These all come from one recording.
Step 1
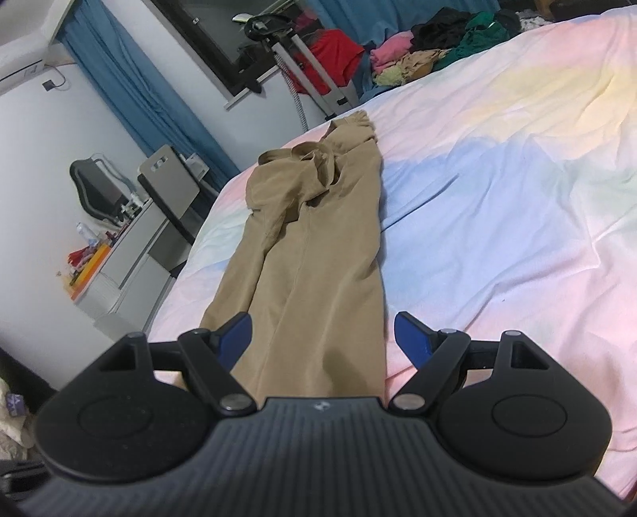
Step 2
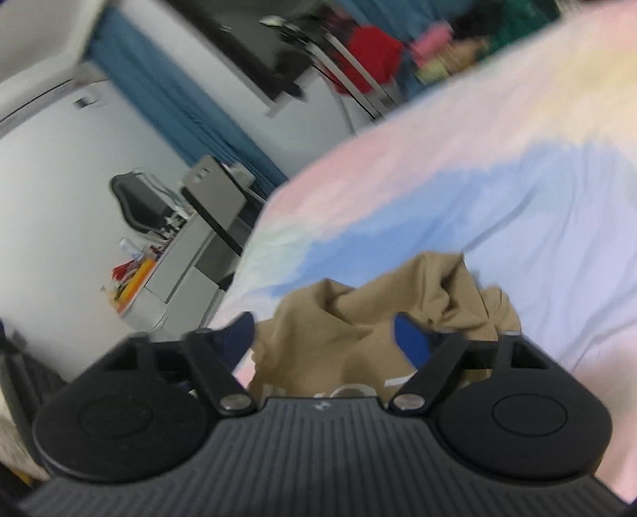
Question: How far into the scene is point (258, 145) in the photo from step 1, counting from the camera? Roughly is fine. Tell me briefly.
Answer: Depth: 1830 millimeters.

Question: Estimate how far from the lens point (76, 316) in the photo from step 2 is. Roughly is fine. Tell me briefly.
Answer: About 1014 millimeters from the camera.

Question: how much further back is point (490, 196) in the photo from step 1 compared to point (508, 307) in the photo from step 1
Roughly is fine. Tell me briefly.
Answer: Around 76 millimeters deeper.

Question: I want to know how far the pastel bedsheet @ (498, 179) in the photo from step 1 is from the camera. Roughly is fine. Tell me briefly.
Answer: 257 millimeters, roughly.

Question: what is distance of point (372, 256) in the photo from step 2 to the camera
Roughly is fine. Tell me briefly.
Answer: Close to 336 millimeters.

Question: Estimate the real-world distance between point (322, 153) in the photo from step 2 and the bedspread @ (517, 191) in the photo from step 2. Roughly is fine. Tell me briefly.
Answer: Around 1677 millimeters.

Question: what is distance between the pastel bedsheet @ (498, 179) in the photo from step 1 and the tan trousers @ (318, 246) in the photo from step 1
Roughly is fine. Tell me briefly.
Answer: The distance is about 208 millimeters.

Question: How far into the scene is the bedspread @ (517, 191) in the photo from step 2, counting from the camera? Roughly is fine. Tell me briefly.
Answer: It's 232 millimeters away.

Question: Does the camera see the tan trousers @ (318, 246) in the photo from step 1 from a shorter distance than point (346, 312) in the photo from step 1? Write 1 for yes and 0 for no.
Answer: 0

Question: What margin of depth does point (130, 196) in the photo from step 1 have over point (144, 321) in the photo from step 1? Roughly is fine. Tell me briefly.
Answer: 411 millimeters behind.

